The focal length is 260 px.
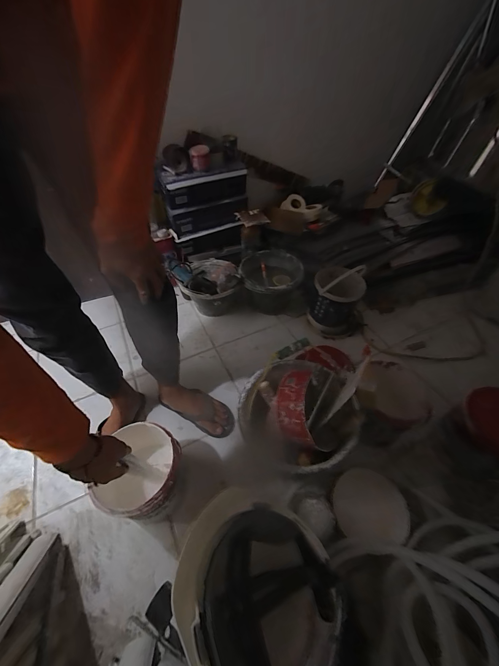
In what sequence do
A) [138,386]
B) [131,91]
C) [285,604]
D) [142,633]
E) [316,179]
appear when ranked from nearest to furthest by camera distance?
[131,91] → [285,604] → [142,633] → [138,386] → [316,179]

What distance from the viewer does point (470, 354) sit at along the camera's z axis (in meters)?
1.001

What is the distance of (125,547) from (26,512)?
0.280m

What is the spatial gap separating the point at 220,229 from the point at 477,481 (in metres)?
1.180

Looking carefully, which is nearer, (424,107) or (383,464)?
(383,464)

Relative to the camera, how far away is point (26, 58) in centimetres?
34.9

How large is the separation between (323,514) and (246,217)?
1.004 meters

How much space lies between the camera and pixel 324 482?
67.3 centimetres

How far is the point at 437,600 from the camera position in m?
0.446

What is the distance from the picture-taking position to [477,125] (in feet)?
3.390

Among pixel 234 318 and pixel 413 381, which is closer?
pixel 413 381

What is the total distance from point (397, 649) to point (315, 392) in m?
0.474

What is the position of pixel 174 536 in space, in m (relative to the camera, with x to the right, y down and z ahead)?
(-0.181, 0.490, 0.639)

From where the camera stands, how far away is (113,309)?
1.140 meters

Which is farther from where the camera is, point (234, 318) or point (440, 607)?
point (234, 318)

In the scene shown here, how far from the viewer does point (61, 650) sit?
0.497 m

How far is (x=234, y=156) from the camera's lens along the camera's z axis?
108.0cm

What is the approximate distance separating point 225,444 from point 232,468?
68mm

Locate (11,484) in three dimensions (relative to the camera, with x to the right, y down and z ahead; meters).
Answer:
(-0.629, 0.400, 0.700)

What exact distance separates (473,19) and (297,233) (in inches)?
50.38

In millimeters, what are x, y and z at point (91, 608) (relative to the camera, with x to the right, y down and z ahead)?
(-329, 572, 549)

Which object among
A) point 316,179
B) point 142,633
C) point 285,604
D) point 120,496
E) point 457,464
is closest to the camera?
point 285,604

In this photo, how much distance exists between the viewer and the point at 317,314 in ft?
3.391
